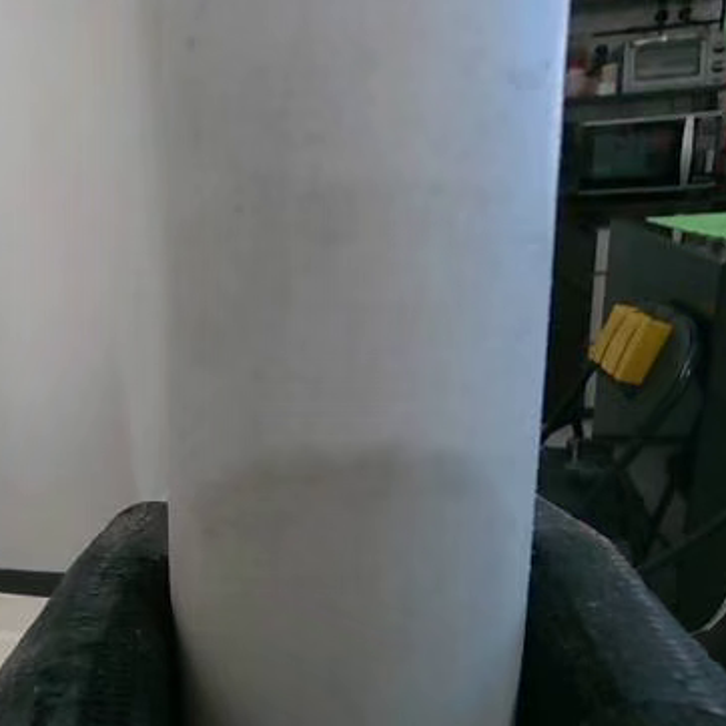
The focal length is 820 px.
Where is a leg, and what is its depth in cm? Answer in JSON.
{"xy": [351, 460], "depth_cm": 5.8}
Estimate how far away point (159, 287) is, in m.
0.062
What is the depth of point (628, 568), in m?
0.070
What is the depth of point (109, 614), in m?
0.067
